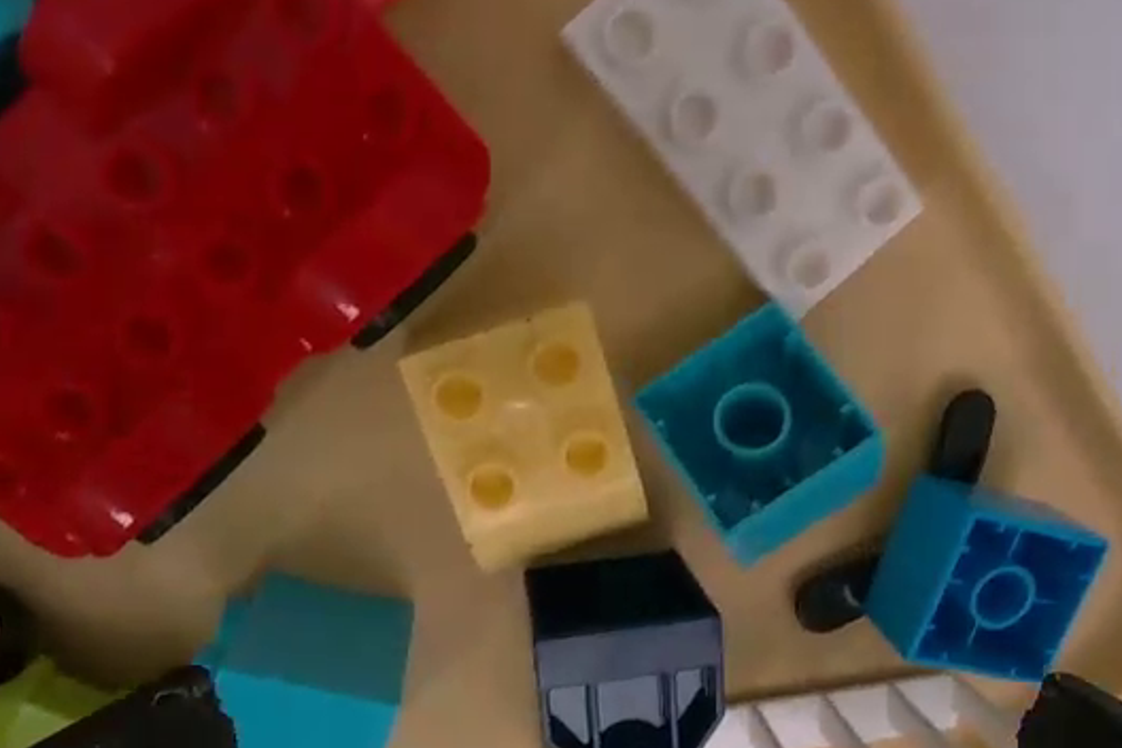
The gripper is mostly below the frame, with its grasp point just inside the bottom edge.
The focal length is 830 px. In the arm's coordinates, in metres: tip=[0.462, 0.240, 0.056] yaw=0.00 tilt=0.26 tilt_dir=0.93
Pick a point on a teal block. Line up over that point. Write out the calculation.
Teal block: pixel (307, 659)
Spot straight below the gripper: (573, 537)
Gap right in the picture ≈ -0.047 m
Gap up in the picture ≈ -0.018 m
Picture right, in the arm's axes = (cos(yaw), sin(yaw)) = (cos(0.00), sin(0.00)) = (1.000, 0.000)
Picture up, in the arm's axes = (-sin(yaw), cos(yaw)) = (0.000, 1.000)
Move = gap right × picture right + gap up × picture up = -0.047 × (1.000, 0.000) + (-0.018) × (0.000, 1.000) = (-0.047, -0.018) m
New position = tip + move = (0.462, 0.240) + (-0.047, -0.018) = (0.415, 0.222) m
Distance to move = √((-0.047)² + (-0.018)²) = 0.050 m
Lined up before the move (within 0.02 m)? 0.050 ≥ 0.02, so no
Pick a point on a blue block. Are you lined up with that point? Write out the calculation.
Blue block: pixel (763, 432)
Spot straight below the gripper: (573, 537)
Gap right in the picture ≈ 0.035 m
Gap up in the picture ≈ 0.017 m
Picture right, in the arm's axes = (cos(yaw), sin(yaw)) = (cos(0.00), sin(0.00)) = (1.000, 0.000)
Picture up, in the arm's axes = (-sin(yaw), cos(yaw)) = (0.000, 1.000)
Move = gap right × picture right + gap up × picture up = 0.035 × (1.000, 0.000) + 0.017 × (0.000, 1.000) = (0.035, 0.017) m
New position = tip + move = (0.462, 0.240) + (0.035, 0.017) = (0.497, 0.257) m
Distance to move = √(0.035² + 0.017²) = 0.039 m
Lined up (within 0.02 m)? 0.039 ≥ 0.02, so no
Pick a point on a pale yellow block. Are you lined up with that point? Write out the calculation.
Pale yellow block: pixel (513, 400)
Spot straight below the gripper: (573, 537)
Gap right in the picture ≈ -0.010 m
Gap up in the picture ≈ 0.025 m
Picture right, in the arm's axes = (cos(yaw), sin(yaw)) = (cos(0.00), sin(0.00)) = (1.000, 0.000)
Picture up, in the arm's axes = (-sin(yaw), cos(yaw)) = (0.000, 1.000)
Move = gap right × picture right + gap up × picture up = -0.010 × (1.000, 0.000) + 0.025 × (0.000, 1.000) = (-0.010, 0.025) m
New position = tip + move = (0.462, 0.240) + (-0.010, 0.025) = (0.452, 0.265) m
Distance to move = √((-0.010)² + 0.025²) = 0.027 m
Lined up (within 0.02 m)? 0.027 ≥ 0.02, so no
